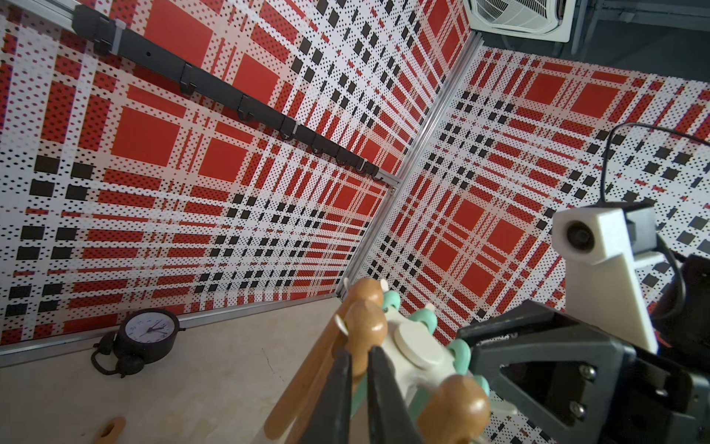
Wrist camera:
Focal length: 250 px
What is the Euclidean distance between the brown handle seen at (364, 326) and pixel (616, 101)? 0.838 m.
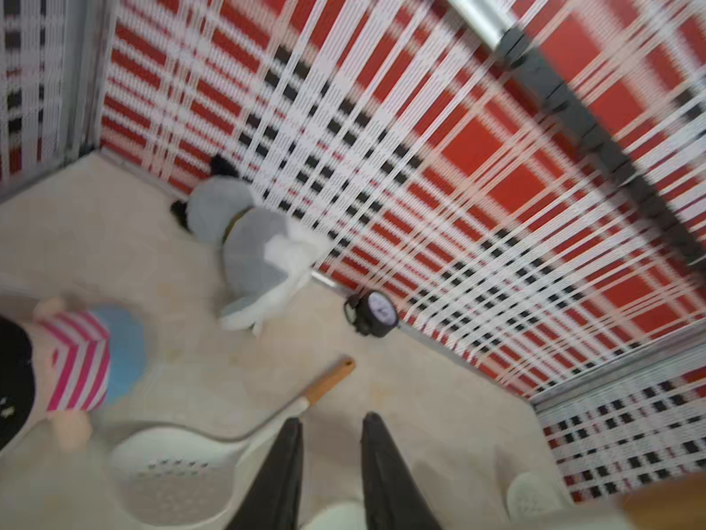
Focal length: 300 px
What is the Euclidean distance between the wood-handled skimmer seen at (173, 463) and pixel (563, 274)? 0.729 m.
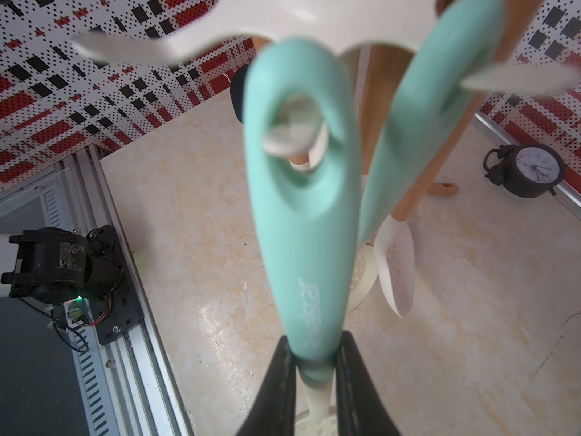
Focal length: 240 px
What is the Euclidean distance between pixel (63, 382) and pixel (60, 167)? 0.422 m.
